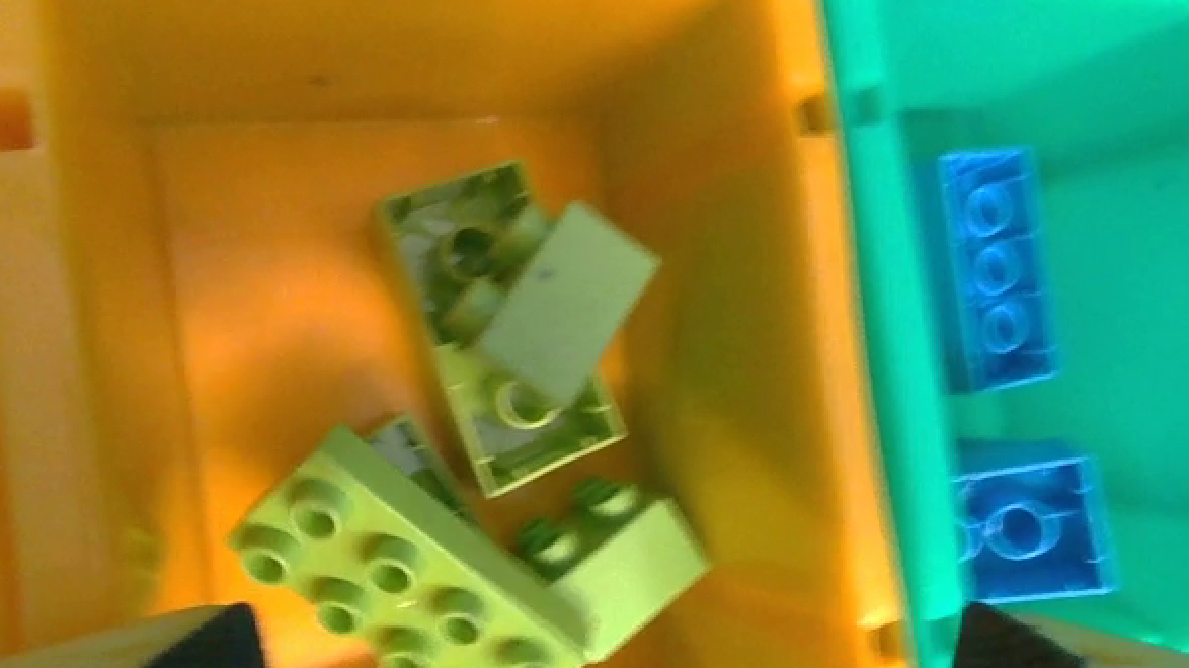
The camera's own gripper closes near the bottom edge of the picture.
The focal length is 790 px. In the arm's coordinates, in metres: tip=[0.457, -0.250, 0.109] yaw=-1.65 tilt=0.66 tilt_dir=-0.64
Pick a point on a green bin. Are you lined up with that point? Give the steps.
Green bin: at (1084, 41)
Where the gripper would land if it went straight down: (507, 576)
Offset right in the image ≈ 0.136 m
Offset up in the image ≈ 0.115 m
Image right, in the arm's axes = (cos(yaw), sin(yaw)) = (cos(-1.65), sin(-1.65)) = (-0.079, -0.997)
Image up, in the arm's axes = (-sin(yaw), cos(yaw)) = (0.997, -0.079)
Move = offset right × image right + offset up × image up = 0.136 × (-0.079, -0.997) + 0.115 × (0.997, -0.079) = (0.104, -0.145) m
New position = tip + move = (0.457, -0.250) + (0.104, -0.145) = (0.561, -0.395) m
Distance to move = √(0.104² + (-0.145)²) = 0.178 m
Lined up (within 0.02 m)? 0.178 ≥ 0.02, so no
